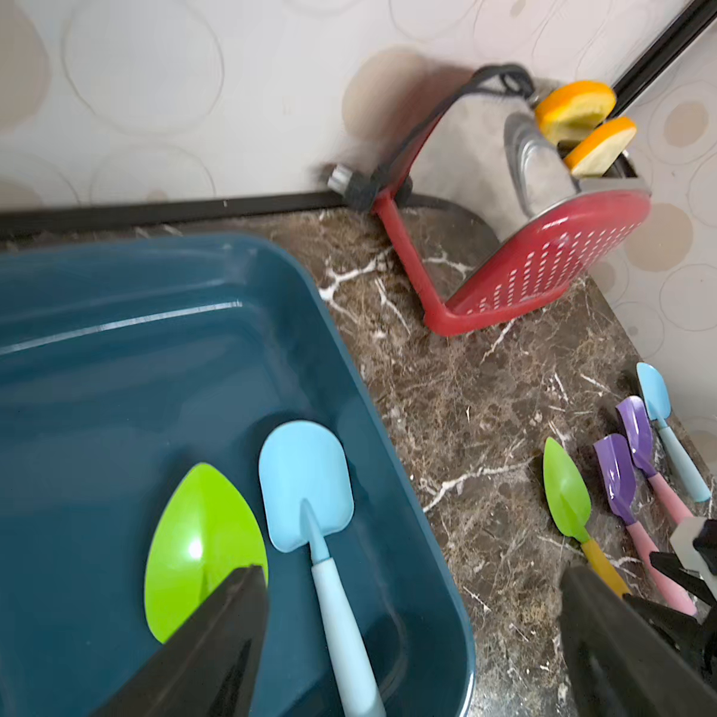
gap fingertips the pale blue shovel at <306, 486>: 23.7cm
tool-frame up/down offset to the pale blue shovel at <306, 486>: down 13.7cm
